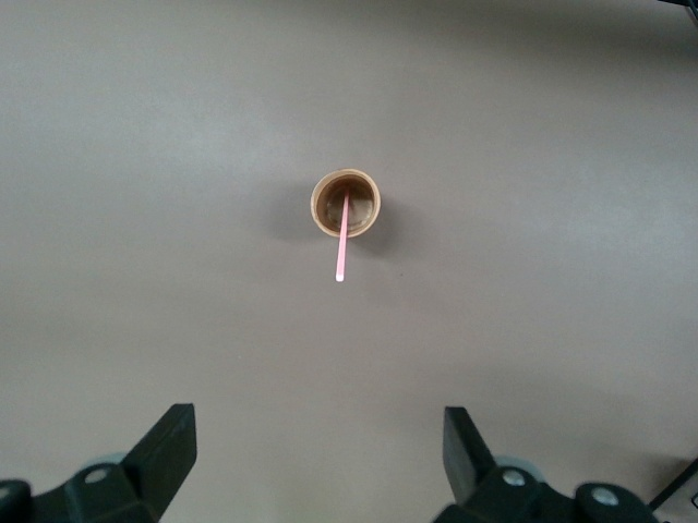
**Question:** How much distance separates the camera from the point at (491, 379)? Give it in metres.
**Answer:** ~0.64m

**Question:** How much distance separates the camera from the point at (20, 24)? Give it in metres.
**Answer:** ~0.62m

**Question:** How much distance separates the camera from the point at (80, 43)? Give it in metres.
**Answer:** ~0.62m

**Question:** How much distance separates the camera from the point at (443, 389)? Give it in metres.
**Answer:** ~0.64m

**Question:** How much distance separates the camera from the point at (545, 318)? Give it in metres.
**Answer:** ~0.63m

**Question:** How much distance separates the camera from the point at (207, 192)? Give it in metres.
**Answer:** ~0.63m

